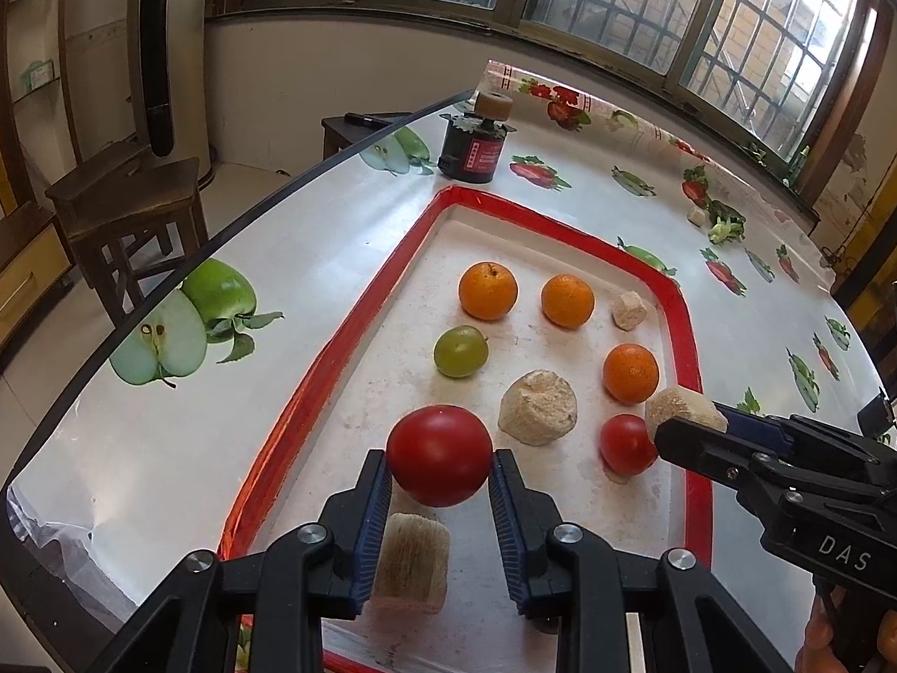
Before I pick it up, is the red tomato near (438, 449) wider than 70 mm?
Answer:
No
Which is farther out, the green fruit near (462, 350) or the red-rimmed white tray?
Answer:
The green fruit
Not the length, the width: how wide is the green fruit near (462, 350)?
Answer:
Approx. 28 mm
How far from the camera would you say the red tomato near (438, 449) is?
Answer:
Approx. 108 mm
